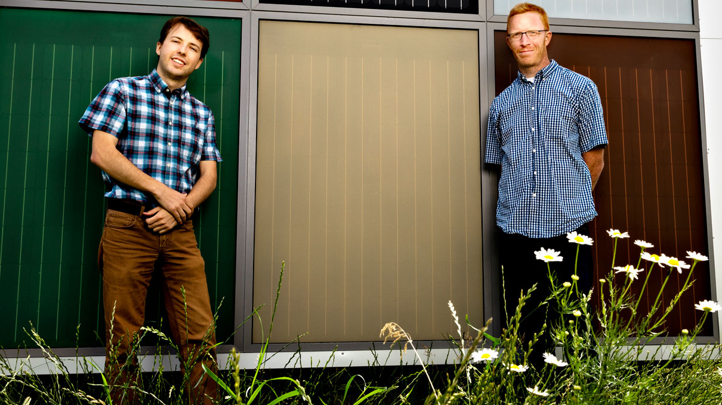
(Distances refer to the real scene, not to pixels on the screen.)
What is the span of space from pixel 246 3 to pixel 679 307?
2.76 metres

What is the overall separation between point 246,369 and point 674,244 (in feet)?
7.44

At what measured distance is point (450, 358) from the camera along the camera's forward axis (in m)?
2.89

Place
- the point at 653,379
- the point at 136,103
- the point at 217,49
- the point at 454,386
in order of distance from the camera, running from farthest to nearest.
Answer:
1. the point at 217,49
2. the point at 136,103
3. the point at 653,379
4. the point at 454,386

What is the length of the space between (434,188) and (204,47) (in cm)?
127

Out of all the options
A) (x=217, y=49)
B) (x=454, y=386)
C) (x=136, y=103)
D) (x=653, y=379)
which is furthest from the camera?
(x=217, y=49)

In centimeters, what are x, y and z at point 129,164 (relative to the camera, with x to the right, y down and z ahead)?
(-90, -15, 243)

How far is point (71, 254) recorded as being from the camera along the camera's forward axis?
2.92m

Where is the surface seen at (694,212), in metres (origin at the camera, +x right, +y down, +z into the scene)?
(1.80, 0.06, 3.03)

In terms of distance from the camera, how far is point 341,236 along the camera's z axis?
9.74ft

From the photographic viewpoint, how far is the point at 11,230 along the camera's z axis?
2.92m

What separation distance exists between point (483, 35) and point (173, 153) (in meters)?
1.67

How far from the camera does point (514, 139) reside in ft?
8.75

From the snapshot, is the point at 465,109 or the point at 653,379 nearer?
the point at 653,379

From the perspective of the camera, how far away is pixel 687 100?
3.10m

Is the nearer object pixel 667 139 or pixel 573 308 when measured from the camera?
pixel 573 308

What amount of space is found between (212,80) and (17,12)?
3.21 ft

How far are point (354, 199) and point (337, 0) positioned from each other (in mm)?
1061

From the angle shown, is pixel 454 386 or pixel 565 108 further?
pixel 565 108

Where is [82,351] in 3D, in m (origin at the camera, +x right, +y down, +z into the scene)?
(-1.27, 0.68, 2.88)

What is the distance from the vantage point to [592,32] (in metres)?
3.10

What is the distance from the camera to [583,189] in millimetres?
2490

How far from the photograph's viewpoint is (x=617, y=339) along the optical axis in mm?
1200
